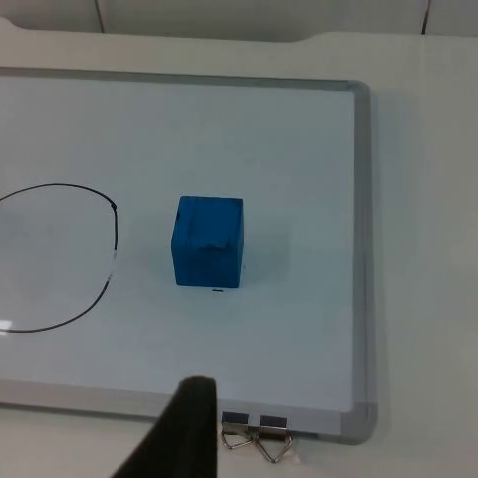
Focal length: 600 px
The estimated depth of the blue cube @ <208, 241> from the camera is 44.2 centimetres.
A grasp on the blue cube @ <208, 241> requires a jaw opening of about 5.4 centimetres.
